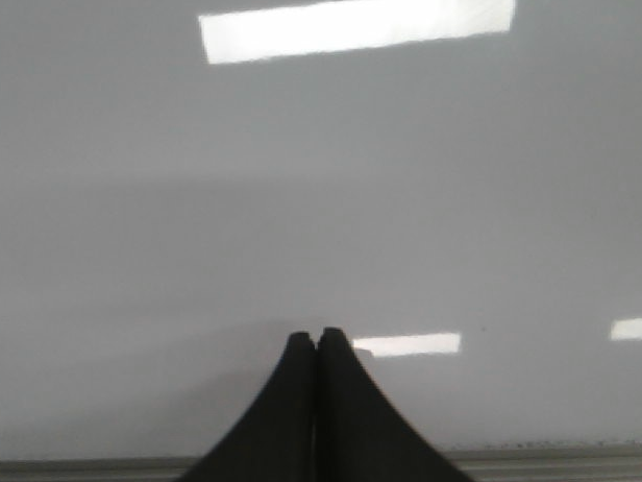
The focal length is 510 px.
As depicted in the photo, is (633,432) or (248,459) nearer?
(248,459)

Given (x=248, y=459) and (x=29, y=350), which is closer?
(x=248, y=459)

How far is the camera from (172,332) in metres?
0.17

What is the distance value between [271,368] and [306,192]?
61 millimetres

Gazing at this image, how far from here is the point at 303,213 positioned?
0.16 meters

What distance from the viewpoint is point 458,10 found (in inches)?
6.44

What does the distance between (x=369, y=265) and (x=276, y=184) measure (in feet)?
0.13

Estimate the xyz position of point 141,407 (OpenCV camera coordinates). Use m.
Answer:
(-0.060, 0.056, 0.173)

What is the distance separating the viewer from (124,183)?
161 mm

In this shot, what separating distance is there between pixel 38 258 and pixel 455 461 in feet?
0.50

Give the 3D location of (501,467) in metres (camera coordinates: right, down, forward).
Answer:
(0.059, 0.074, 0.169)

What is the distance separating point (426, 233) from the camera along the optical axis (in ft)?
0.55

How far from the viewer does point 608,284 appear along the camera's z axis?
6.82 inches

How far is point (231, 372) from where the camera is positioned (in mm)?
174

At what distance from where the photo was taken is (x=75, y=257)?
0.17 m

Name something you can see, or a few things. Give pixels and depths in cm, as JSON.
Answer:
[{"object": "board", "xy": [318, 199], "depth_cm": 16.3}]
